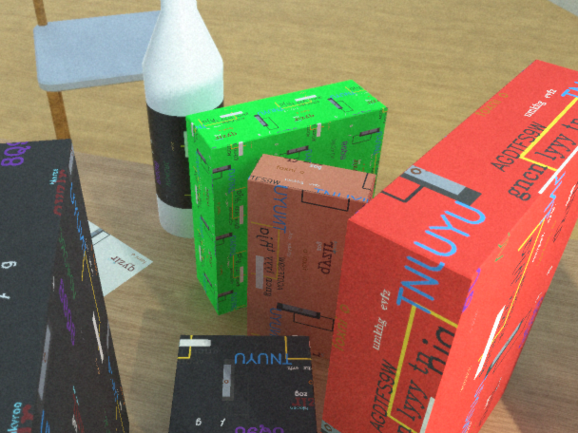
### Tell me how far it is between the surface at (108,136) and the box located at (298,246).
Roughly 191.8 centimeters.

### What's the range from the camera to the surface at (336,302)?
Roughly 51.9 centimeters.

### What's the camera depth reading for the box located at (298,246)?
Roughly 49.3 centimeters.

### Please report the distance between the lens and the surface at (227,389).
Roughly 47.6 centimeters.

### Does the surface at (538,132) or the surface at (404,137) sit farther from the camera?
The surface at (404,137).

